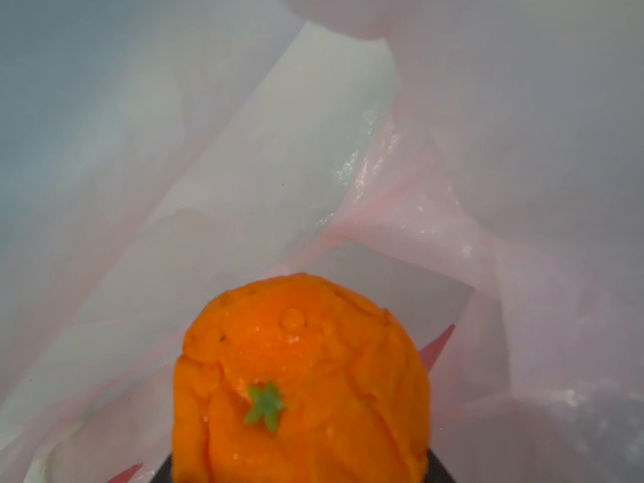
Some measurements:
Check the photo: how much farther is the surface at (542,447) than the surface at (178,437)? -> 7.0 cm
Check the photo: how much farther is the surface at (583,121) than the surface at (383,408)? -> 12.1 cm
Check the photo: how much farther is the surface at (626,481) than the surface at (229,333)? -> 5.3 cm
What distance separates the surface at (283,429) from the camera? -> 6.4 cm
